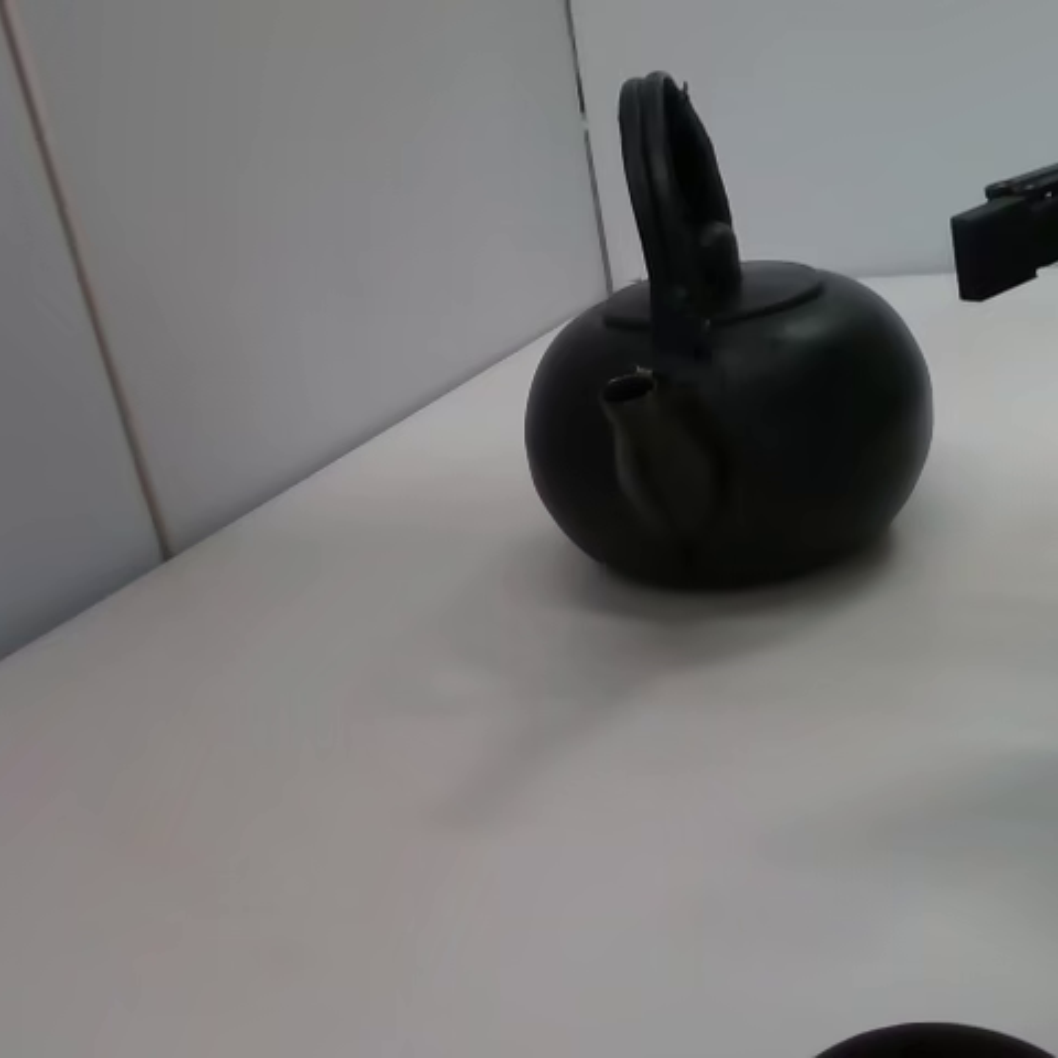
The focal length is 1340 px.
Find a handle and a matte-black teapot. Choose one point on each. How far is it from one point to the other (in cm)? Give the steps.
Handle: at (668, 153), depth ~ 40.1 cm
Matte-black teapot: at (726, 428), depth ~ 39.0 cm
Gap across the image ~ 8.4 cm
Depth gap = 40.1 - 39.0 = 1.1 cm
Straight-line distance = sqrt(gap across the image**2 + depth gap**2) = sqrt(8.4**2 + 1.1**2) = 8.5 cm
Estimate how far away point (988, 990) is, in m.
0.253
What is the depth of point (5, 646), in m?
0.474
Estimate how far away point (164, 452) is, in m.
0.532
